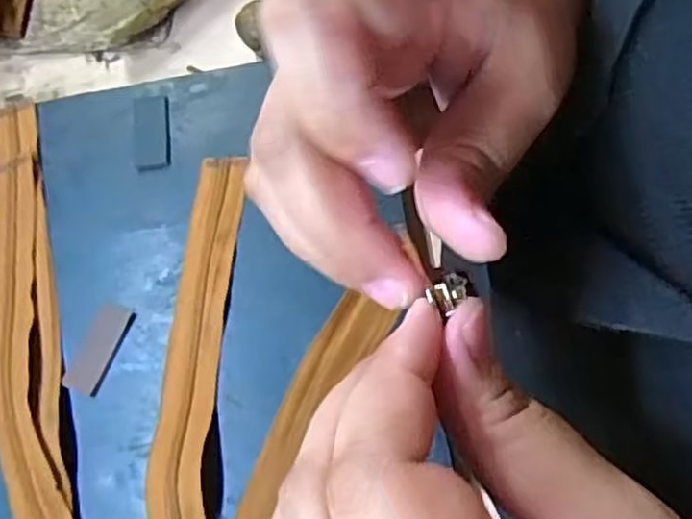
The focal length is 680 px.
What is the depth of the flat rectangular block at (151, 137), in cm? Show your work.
Opposite edges: (149, 96), (152, 170)
True size ≈ 4.7 cm
Size in the image = √((152 - 149)² + (170 - 96)²) = 74 px
Distance = focal length · true size / size in the image = 680 · 4.7 / 74 = 43.2 cm
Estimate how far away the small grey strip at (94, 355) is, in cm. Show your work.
Opposite edges: (120, 304), (75, 393)
True size ≈ 5.6 cm
Size in the image = √((120 - 75)² + (393 - 304)²) = 100 px
Distance = focal length · true size / size in the image = 680 · 5.6 / 100 = 38.1 cm
